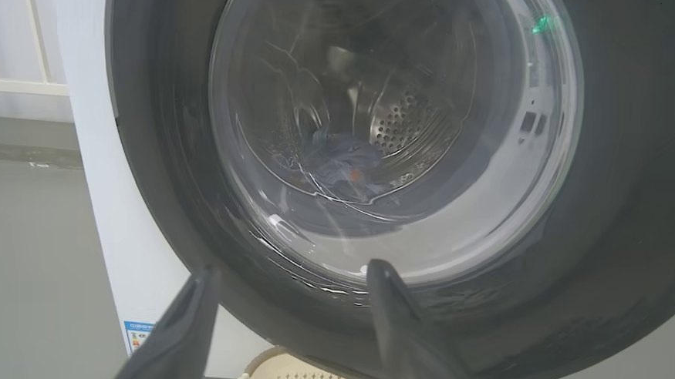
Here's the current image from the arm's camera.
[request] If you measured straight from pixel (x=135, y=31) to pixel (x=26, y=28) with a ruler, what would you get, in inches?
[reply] 43 in
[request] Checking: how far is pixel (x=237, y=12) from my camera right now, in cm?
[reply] 37 cm
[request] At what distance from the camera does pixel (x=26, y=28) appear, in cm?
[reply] 105 cm
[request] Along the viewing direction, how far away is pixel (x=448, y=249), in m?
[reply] 0.49 m
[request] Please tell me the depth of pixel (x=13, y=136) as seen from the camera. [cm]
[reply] 116 cm
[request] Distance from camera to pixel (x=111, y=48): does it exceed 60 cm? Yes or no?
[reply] no
